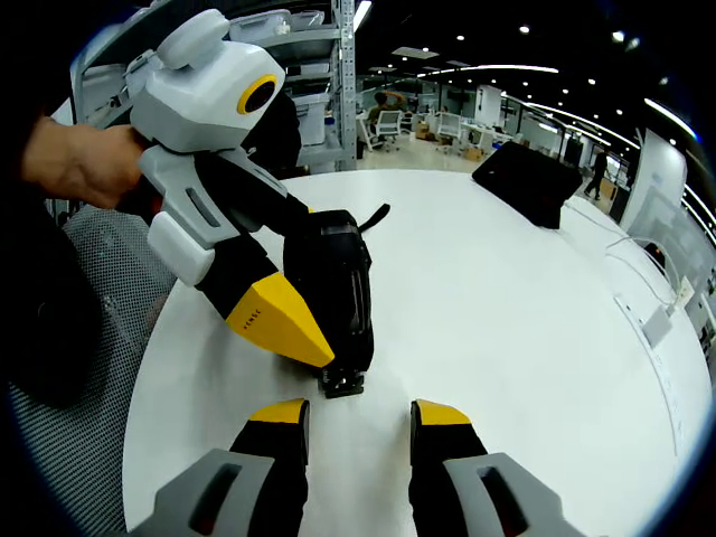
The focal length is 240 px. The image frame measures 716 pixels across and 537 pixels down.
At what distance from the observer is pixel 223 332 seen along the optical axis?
17.6cm

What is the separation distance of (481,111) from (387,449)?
5816 millimetres

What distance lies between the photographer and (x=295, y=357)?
98 mm

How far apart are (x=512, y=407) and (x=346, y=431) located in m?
0.12

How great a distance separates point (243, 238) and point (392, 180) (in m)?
0.40

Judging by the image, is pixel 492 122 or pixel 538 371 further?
pixel 492 122

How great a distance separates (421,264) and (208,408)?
0.23 m

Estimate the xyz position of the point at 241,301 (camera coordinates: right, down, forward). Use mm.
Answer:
(-46, 7, 83)

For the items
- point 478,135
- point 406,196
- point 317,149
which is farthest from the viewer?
point 478,135

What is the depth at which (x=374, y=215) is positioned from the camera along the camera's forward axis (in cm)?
30.6

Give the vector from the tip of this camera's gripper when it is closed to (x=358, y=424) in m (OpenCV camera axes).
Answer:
(-0.005, 0.024, 0.002)

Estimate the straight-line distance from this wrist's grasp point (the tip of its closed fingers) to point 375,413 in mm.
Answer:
21

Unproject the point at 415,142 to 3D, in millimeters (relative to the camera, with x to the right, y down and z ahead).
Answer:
(1096, -2830, 4034)

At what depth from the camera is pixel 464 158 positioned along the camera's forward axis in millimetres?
3431

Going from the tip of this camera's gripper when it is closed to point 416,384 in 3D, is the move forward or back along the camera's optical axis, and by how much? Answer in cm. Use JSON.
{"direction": "forward", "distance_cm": 2.1}

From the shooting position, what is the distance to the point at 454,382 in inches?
5.73

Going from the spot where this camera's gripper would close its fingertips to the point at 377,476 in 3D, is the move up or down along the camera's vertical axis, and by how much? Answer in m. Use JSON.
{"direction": "down", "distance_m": 0.048}

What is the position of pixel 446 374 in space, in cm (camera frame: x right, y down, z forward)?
(6.1, 6.3, 15.0)

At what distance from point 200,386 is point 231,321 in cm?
10.5

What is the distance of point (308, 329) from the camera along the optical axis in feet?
0.32

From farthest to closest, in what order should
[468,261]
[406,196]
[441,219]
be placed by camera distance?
[406,196], [441,219], [468,261]

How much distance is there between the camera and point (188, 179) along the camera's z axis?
0.08m

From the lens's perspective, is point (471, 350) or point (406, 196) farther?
point (406, 196)

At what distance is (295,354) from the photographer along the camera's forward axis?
98 millimetres

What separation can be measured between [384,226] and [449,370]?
0.20 m

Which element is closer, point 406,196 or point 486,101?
point 406,196

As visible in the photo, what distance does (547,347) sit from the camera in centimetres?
15.8
